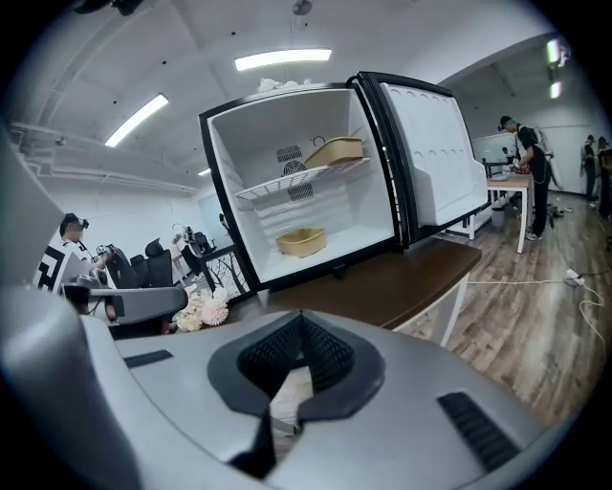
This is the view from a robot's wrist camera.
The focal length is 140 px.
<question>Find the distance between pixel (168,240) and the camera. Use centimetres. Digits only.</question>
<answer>301.2</answer>
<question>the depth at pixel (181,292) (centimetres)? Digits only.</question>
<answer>13.2</answer>
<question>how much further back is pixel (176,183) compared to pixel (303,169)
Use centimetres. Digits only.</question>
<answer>300.2</answer>
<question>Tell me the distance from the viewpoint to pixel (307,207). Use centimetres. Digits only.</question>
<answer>53.2</answer>
